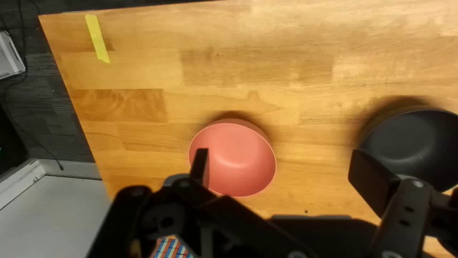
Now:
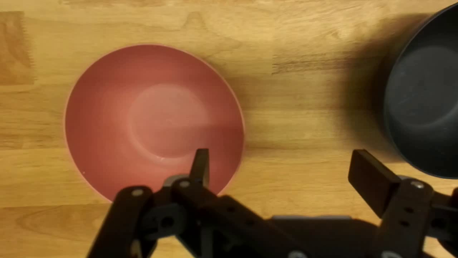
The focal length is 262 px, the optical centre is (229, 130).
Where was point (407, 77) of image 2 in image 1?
[387, 132]
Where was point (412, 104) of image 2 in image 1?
[390, 147]
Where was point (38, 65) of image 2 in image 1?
[169, 114]
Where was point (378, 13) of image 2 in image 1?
[370, 94]
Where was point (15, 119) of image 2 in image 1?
[158, 138]
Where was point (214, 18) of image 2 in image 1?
[264, 94]
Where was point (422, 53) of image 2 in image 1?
[399, 119]
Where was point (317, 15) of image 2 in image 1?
[328, 94]
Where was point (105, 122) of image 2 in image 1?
[204, 146]
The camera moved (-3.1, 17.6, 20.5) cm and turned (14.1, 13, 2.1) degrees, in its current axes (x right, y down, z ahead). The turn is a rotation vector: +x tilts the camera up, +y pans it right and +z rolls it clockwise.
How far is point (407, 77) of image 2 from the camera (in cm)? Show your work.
Match in image 1: (387, 132)
Lens distortion: small
Corrected for the turn = (387, 132) rotated by (-14.1, -13, -2.1) degrees = (319, 190)
Disparity in y = 190 - 77 = 113 px
Pixels from centre = 190 - 130 = 60 px
Depth = (focal length · move down - pixels from centre · move ahead) / disparity = (262 · 17.6 - 60 · 20.5) / 113 = (4611.2 - 1230) / 113 = 3381.2 / 113 = 29.9 cm
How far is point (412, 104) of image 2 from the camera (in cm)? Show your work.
Match in image 1: (390, 147)
Lens distortion: small
Corrected for the turn = (390, 147) rotated by (-14.1, -13, -2.1) degrees = (323, 204)
Disparity in y = 204 - 104 = 100 px
Pixels from centre = 204 - 130 = 74 px
Depth = (focal length · move down - pixels from centre · move ahead) / disparity = (262 · 17.6 - 74 · 20.5) / 100 = (4611.2 - 1517) / 100 = 3094.2 / 100 = 30.9 cm
